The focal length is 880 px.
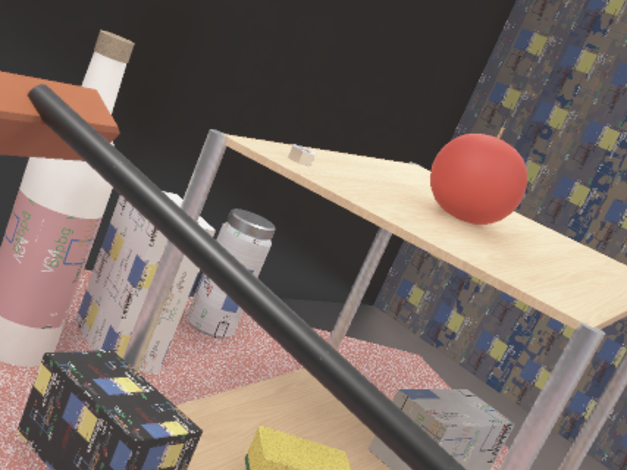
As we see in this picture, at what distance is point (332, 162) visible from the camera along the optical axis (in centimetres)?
77.2

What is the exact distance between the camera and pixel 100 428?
614 mm

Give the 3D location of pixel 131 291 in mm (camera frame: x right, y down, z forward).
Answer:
(-172, 53, 823)

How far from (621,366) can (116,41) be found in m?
0.595

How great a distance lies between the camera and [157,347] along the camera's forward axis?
863 millimetres

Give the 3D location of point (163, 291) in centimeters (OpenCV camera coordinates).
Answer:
(-11.9, 4.5, 69.4)

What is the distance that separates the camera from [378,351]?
1.234 m

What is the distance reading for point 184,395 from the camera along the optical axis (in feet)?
2.808

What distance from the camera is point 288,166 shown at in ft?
2.151

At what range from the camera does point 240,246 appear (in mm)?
998

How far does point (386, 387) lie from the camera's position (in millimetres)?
1115

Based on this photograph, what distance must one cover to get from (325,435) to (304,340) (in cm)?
62.0

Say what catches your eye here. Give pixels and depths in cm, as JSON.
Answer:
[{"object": "jar", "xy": [248, 250], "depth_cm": 100.0}, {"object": "box", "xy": [451, 428], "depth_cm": 84.6}, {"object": "bottle", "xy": [49, 238], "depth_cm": 74.4}]
